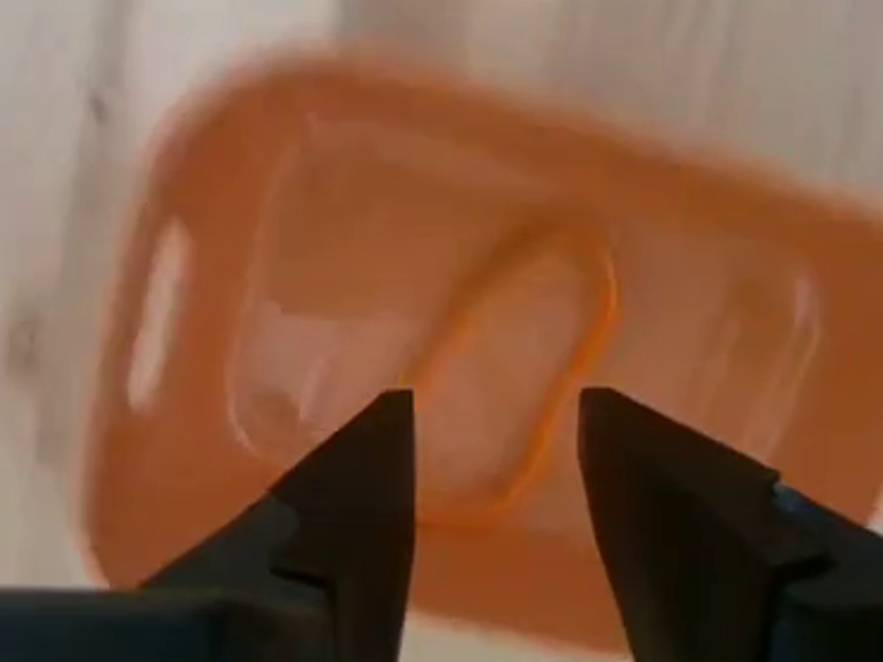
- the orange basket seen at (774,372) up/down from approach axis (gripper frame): 0.024 m down
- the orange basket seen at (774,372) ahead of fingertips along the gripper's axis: 0.068 m
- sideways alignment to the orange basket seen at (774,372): 0.073 m to the right
